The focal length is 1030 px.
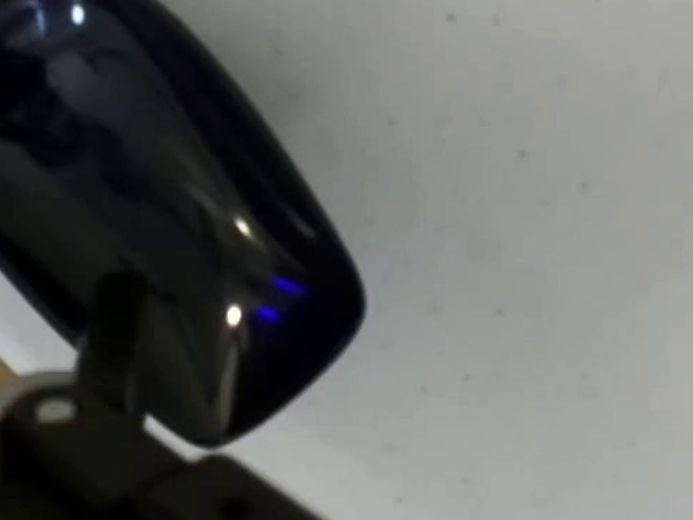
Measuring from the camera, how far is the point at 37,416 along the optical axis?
11.2 cm

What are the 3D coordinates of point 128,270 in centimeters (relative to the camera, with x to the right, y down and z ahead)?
(-3.5, 0.2, 16.4)

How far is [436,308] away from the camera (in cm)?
20.3

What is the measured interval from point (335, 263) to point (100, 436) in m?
0.06

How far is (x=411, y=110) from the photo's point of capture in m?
0.19

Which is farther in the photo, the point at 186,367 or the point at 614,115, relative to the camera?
the point at 614,115

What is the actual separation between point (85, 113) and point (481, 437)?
10.3 centimetres

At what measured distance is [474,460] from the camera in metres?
0.21

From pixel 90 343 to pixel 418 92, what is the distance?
8.5 cm

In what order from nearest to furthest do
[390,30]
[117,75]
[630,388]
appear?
[117,75], [390,30], [630,388]

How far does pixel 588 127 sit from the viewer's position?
0.632 feet

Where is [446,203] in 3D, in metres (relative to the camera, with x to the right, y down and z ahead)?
(0.018, -0.011, 0.196)

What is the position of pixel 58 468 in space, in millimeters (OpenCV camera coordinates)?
(-30, 21, 105)

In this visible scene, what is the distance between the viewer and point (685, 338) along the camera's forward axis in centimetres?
20.5

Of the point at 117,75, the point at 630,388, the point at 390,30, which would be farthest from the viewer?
the point at 630,388

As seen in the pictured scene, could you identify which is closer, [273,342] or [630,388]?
[273,342]

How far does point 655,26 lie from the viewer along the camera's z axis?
187mm

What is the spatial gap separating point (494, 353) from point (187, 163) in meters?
0.08

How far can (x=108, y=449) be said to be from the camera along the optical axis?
0.11 metres

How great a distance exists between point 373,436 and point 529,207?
0.06 meters

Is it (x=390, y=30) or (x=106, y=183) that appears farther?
(x=390, y=30)

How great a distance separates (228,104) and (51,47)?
0.03m

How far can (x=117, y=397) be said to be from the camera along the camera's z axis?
0.12 meters
